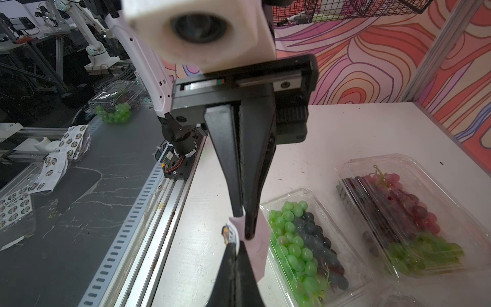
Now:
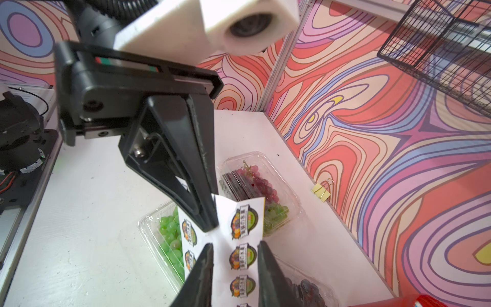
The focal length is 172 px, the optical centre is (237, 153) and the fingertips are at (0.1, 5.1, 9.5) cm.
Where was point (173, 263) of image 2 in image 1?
[280, 258]
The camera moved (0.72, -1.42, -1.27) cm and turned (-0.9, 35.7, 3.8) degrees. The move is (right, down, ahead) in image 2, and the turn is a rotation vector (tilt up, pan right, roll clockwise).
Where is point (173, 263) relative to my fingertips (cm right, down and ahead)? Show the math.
Same point in image 1: (280, 258)
Lens distortion: small
With the camera's turn undone = (280, 258) rotated by (0.9, -35.7, -3.8) degrees = (176, 258)
Disparity in y = 258 - 263 = -5 px, too small to triangulate
Depth ≈ 28.4 cm
Right of the camera ≈ -10.4 cm
Down from the camera ≈ 17.0 cm
From the fingertips = (right, down, depth) - fingertips = (-10.4, 17.0, 28.4) - (0.1, 5.1, 9.5) = (-10.5, 11.9, 18.9) cm
Would the fingertips close on that exact spot? no
